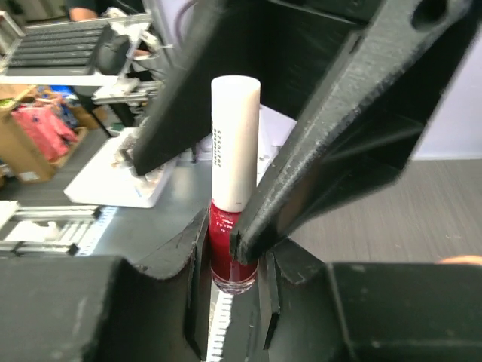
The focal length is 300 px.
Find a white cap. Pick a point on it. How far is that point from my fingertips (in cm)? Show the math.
Where the fingertips would meet: at (236, 216), depth ≈ 14.9 cm
White cap: at (235, 93), depth ≈ 8.2 cm
Forward = object depth - fingertip depth = 8.2 - 14.9 = -6.7 cm
Right of the fingertips ≈ 0.1 cm
Down from the fingertips ≈ -4.2 cm
Distance = sqrt(forward^2 + right^2 + down^2) = sqrt((-6.7)^2 + 0.1^2 + (-4.2)^2) = 7.9 cm
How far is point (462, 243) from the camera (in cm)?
56.9
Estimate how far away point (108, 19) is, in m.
0.662
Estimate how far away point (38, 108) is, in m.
2.355
